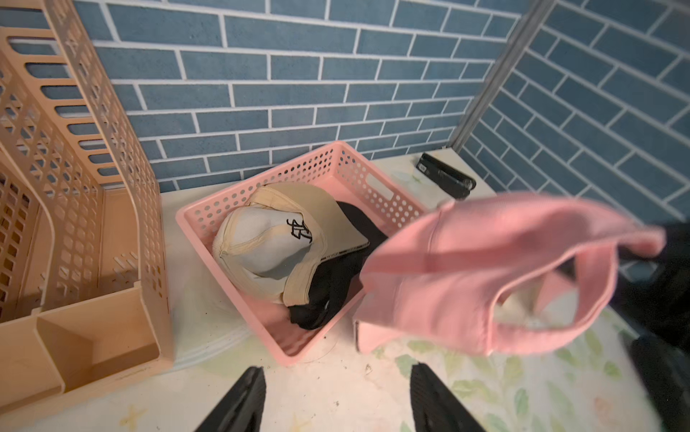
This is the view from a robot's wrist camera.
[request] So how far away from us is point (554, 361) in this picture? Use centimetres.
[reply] About 42.4 cm
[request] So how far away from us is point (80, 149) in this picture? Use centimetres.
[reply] About 36.2 cm
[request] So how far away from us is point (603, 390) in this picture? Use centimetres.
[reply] About 41.4 cm
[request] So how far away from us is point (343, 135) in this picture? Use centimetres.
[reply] About 56.5 cm
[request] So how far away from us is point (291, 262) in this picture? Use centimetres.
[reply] About 36.7 cm
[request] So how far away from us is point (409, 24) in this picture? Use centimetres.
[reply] About 44.2 cm
